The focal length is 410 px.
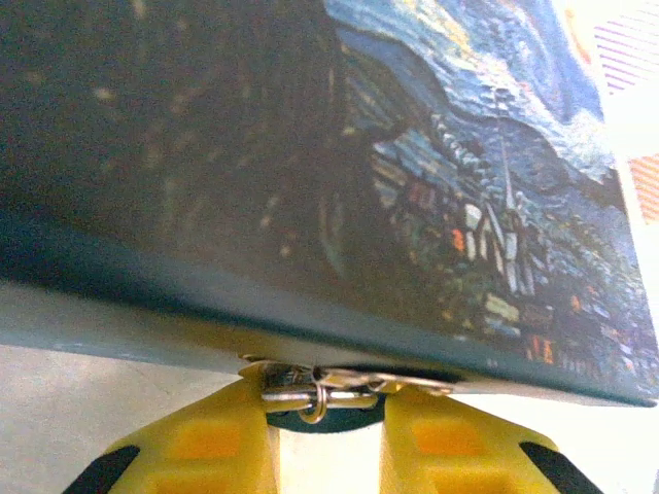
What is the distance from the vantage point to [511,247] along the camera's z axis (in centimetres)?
8.7

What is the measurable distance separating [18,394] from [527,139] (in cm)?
13.5

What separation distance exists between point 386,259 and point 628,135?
1.990ft

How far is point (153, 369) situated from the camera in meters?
0.10

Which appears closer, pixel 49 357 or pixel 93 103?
pixel 93 103

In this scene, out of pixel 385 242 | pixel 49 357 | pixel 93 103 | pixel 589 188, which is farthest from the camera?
pixel 589 188

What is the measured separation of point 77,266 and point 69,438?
0.07 meters

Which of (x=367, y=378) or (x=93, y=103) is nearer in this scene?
(x=93, y=103)

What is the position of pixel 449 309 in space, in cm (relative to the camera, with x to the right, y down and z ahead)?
(2.2, 1.1, 7.0)

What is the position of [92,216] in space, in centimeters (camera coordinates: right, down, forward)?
(-2.4, -0.3, 4.2)

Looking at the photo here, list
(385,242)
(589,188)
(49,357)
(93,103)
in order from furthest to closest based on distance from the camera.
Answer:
(589,188) → (49,357) → (385,242) → (93,103)

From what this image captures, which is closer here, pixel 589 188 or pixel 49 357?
pixel 49 357

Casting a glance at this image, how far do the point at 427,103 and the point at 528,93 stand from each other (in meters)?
0.05

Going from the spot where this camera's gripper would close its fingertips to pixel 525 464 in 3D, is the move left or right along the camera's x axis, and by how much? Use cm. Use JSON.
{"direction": "right", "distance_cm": 2.8}

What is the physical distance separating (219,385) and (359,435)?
59mm

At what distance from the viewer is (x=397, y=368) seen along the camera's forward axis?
0.07 m

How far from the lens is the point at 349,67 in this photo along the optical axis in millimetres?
72

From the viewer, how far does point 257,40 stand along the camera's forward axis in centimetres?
6.1

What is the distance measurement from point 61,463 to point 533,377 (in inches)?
4.03

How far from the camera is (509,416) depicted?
0.692 ft

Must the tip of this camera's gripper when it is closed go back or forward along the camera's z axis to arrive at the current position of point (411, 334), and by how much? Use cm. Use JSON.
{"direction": "back", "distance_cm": 2.9}

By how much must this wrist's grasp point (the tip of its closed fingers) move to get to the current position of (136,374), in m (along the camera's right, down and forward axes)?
(-0.048, -0.004, 0.008)

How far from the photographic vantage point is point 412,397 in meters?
0.08

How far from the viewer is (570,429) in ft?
0.83

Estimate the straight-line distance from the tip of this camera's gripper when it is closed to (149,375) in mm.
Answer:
46

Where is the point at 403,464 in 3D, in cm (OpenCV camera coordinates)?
(1.2, 3.4, 6.2)

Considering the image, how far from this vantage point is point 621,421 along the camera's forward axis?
314 mm
